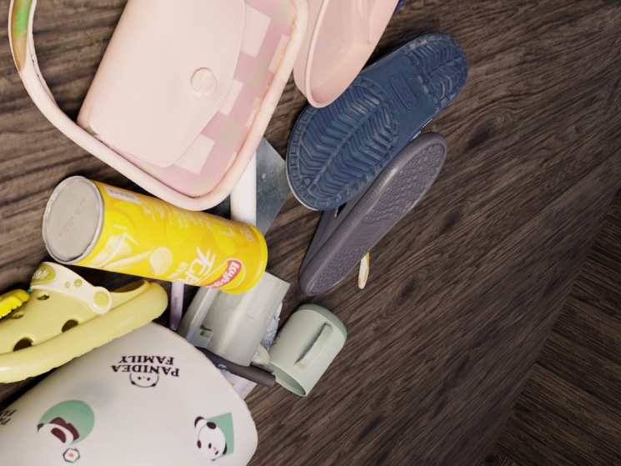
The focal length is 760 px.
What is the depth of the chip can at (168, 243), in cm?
66.6
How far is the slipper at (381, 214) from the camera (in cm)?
96.1
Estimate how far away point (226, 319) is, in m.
0.782
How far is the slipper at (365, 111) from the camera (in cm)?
84.4
